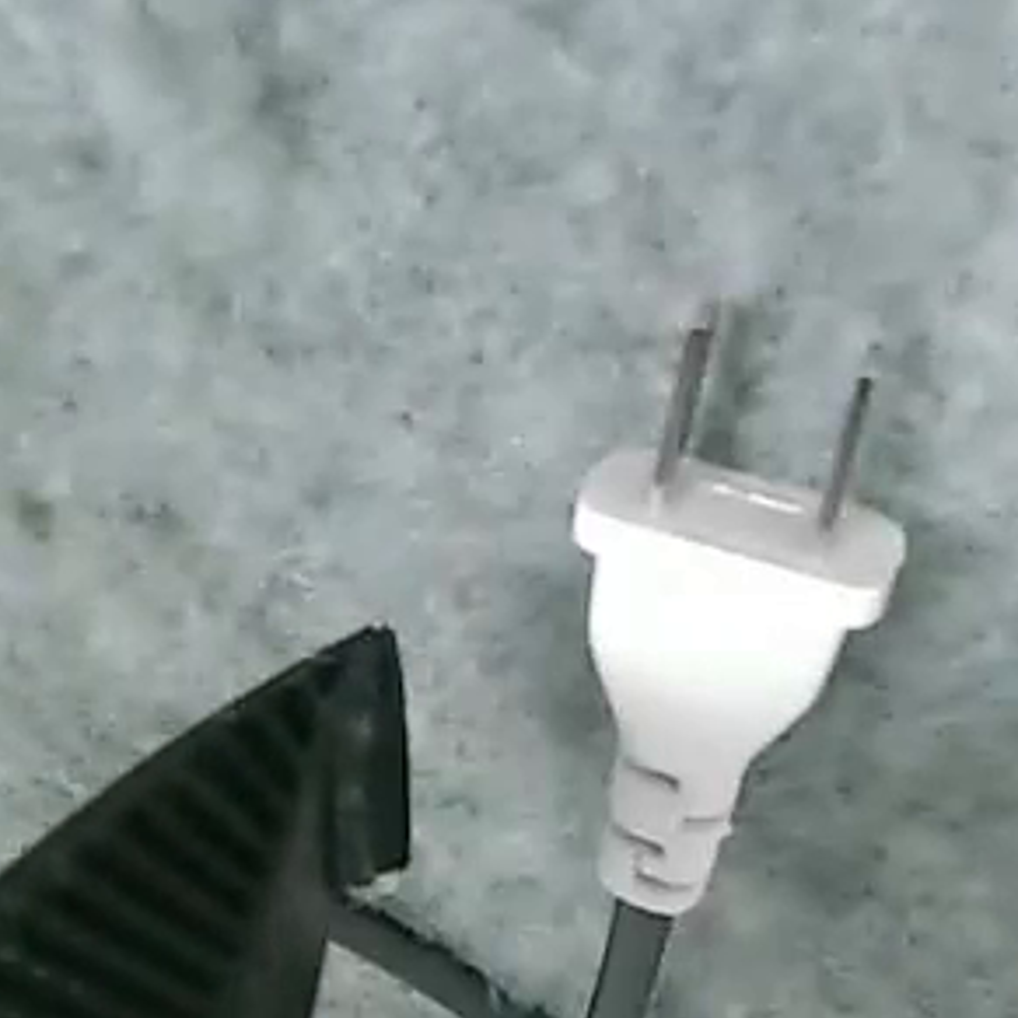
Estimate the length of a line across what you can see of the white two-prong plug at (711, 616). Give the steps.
Physical size ≈ 2.3 cm
Opposite edges: (575, 529), (822, 688)
Size in the image = √((822 - 575)² + (688 - 529)²) = 294 px
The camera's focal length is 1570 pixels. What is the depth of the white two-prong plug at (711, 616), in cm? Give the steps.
Distance = focal length × physical size / size in the image = 1570 × 2.3 / 294 = 12.3 cm
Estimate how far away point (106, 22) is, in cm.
12.2
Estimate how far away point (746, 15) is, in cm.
11.3
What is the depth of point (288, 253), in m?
0.128
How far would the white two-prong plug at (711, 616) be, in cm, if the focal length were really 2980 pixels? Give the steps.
Distance = focal length × physical size / size in the image = 2980 × 2.3 / 294 = 23.3 cm
